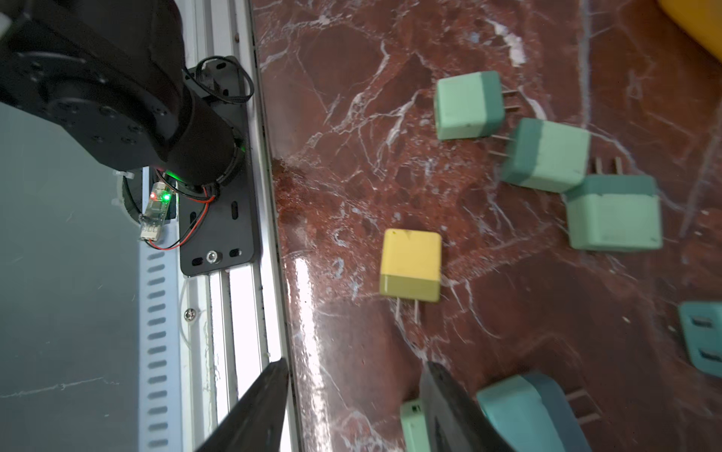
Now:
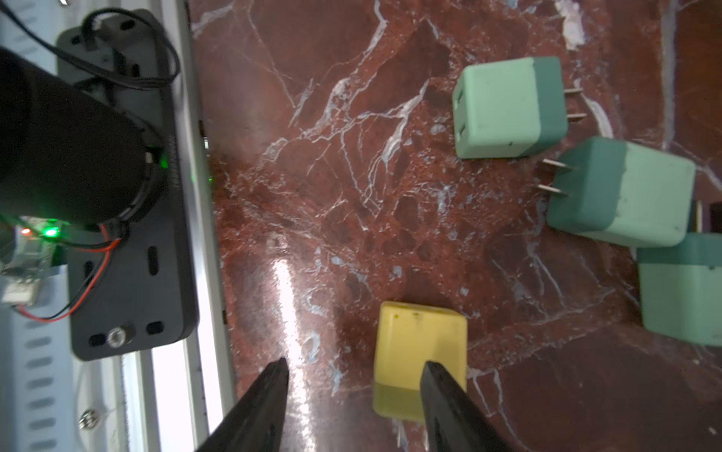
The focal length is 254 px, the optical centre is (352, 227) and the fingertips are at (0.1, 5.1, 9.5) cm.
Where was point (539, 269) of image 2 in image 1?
[496, 211]
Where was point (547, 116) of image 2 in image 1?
[490, 107]
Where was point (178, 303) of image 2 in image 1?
[250, 237]
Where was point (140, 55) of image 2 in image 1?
[228, 83]
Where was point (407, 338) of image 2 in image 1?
[401, 246]
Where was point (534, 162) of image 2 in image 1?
[490, 139]
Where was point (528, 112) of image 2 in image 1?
[478, 105]
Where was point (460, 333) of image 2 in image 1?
[436, 242]
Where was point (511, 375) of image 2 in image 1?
[478, 283]
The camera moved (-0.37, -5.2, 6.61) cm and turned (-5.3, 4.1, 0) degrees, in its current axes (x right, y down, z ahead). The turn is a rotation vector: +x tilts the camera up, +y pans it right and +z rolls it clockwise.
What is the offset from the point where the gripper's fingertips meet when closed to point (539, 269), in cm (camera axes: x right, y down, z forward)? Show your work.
In image 1: (496, 211)
Lens distortion: small
Without the rotation = (496, 211) rotated by (5.3, -4.1, 0) degrees = (474, 188)
Shift in y = 188 − 269 = -81 px
Pixels from centre = 188 − 227 = -39 px
Depth = (focal length × move down − pixels from centre × move ahead) / shift = (254 × (-5.2) − (-39) × 6.61) / (-81) = (-1320.8 − (-257.79)) / (-81) = -1063.01 / (-81) = 13.1 cm
Right of the camera ≈ 9.7 cm
Down from the camera ≈ 2.0 cm
Offset = (right, down, depth) − fingertips = (9.7, 2.0, 13.1) − (0.1, 5.1, 9.5) = (9.6, -3.1, 3.6) cm
Would closing now pinch that exact spot? no
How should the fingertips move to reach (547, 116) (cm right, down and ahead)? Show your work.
In image 1: (490, 107)
Lens distortion: small
Without the rotation = (490, 107) rotated by (5.3, -4.1, 0) degrees = (473, 82)
Shift in x = 473 − 547 = -74 px
Pixels from centre = 473 − 352 = 121 px
Depth = (focal length × move right − pixels from centre × move ahead) / shift = (254 × (-0.37) − 121 × 6.61) / (-74) = (-93.98 − 799.81) / (-74) = -893.79 / (-74) = 12.1 cm
Right of the camera ≈ 9.3 cm
Down from the camera ≈ -5.0 cm
Offset = (right, down, depth) − fingertips = (9.3, -5.0, 12.1) − (0.1, 5.1, 9.5) = (9.2, -10.1, 2.6) cm
Would closing now pinch that exact spot? no
